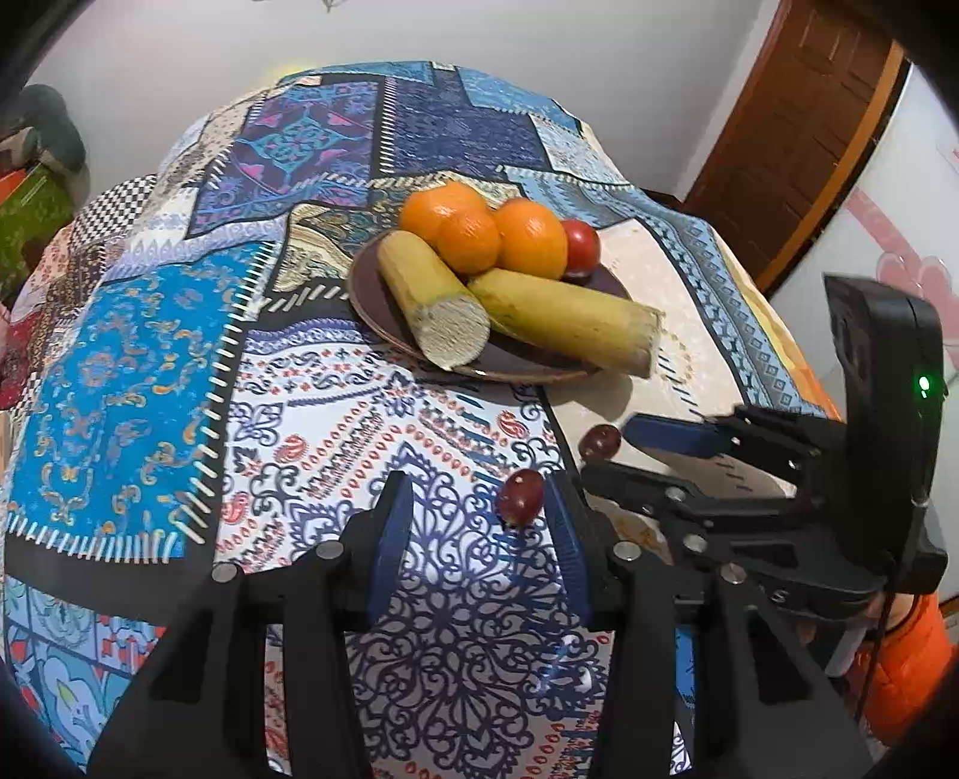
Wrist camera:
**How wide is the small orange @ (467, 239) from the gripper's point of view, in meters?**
0.035 meters

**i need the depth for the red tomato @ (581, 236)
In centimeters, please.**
24.6 centimeters

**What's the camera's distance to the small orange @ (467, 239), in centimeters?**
18.6 centimeters

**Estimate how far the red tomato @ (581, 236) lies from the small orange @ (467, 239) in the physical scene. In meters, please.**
0.105 meters

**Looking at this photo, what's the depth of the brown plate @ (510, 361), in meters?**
0.197 meters

